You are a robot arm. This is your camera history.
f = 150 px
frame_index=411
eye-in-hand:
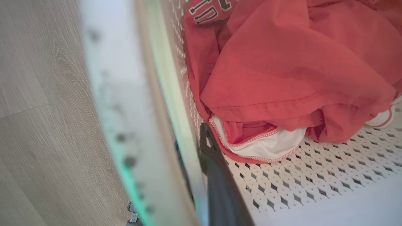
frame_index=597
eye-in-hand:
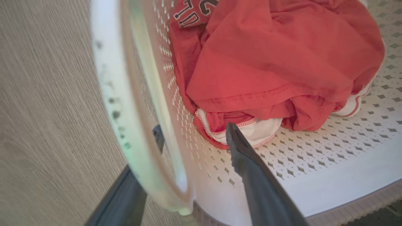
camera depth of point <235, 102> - 0.14 metres
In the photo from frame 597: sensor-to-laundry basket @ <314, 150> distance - 0.17 metres
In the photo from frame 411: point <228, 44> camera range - 0.11 metres
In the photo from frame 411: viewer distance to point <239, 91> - 0.13 metres
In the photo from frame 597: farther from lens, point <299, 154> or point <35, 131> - point <35, 131>
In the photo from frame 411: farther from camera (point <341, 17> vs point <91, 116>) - point <91, 116>
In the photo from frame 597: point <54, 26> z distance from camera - 0.18 metres
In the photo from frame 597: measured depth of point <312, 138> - 0.18 metres
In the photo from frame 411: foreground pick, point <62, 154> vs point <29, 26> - point <29, 26>
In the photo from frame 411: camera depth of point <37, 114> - 0.36 metres
